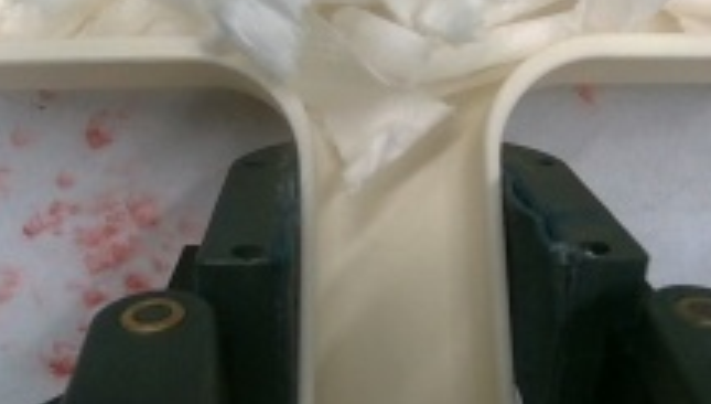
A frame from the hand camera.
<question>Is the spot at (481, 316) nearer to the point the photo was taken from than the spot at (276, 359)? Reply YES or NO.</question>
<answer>NO</answer>
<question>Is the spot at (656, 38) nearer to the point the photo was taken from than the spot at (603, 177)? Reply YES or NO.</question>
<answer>YES</answer>
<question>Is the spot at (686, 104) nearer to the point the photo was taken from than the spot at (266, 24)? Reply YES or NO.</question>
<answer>NO</answer>
